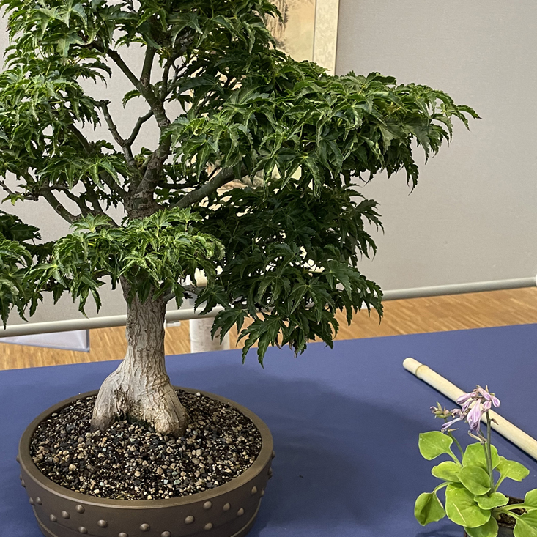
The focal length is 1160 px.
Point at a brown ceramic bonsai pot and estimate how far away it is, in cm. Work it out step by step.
Position in the image: (146, 518)
Edges: (35, 516), (258, 508)
Size in the image = sqrt((258 - 35)**2 + (516 - 508)**2) = 223 px
Real size ~ 28.9 cm
Depth = focal length * real size / size in the image = 1160 * 28.9 / 223 = 150.3 cm
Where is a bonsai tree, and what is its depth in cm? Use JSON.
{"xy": [183, 155], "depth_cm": 139.2}
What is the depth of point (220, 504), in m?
1.482
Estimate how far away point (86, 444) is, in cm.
159.6
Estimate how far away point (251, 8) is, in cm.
142.8
